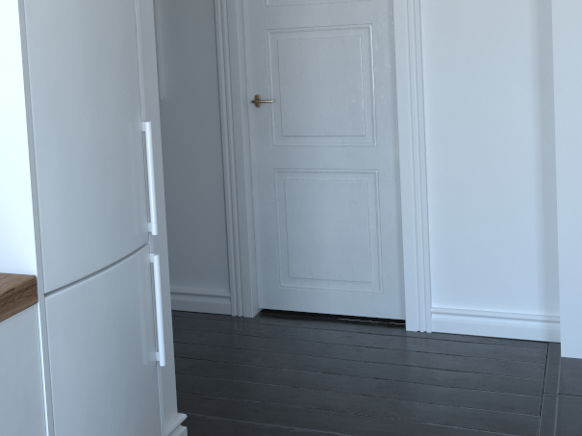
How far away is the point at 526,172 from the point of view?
3.95 metres

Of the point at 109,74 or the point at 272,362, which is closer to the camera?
the point at 109,74

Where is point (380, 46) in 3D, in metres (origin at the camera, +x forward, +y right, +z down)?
(4.08, 0.44, -0.83)

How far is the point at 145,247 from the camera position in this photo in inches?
107

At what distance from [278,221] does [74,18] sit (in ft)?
7.70

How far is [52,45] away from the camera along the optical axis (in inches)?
85.1

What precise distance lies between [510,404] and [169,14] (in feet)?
8.08

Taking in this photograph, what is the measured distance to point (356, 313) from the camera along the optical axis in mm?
4424

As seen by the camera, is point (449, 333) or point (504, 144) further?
point (449, 333)

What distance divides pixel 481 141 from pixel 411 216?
0.48 metres

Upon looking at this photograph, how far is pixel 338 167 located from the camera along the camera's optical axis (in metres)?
4.28

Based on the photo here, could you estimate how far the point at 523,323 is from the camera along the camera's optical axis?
410 cm

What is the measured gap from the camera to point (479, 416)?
11.0 feet

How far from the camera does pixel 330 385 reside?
3665mm

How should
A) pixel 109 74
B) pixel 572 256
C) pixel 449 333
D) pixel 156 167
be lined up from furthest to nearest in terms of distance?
1. pixel 449 333
2. pixel 572 256
3. pixel 156 167
4. pixel 109 74

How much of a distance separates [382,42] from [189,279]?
1.64 meters

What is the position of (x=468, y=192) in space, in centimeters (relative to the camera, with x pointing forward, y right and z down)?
(405, 83, -12)

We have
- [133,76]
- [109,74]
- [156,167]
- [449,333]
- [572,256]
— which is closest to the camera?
[109,74]

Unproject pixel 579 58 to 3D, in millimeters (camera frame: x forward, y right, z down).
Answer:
(3573, 1206, -669)

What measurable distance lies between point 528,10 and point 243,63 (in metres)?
1.41

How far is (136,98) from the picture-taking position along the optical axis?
8.57 feet

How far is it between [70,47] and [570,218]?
2379 mm

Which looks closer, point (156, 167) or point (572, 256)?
point (156, 167)
